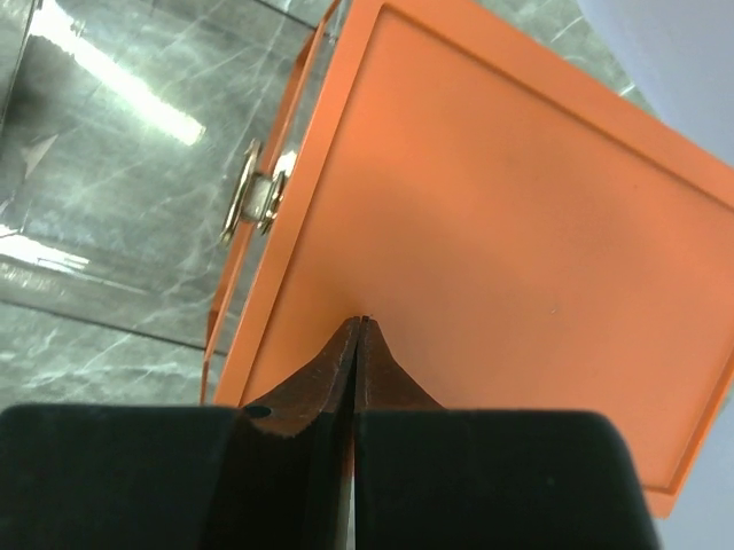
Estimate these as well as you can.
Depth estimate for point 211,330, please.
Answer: 0.277m
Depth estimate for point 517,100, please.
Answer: 0.149m
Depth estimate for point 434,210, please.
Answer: 0.150m
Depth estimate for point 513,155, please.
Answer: 0.154m
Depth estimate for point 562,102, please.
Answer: 0.152m
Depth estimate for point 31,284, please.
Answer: 0.244m
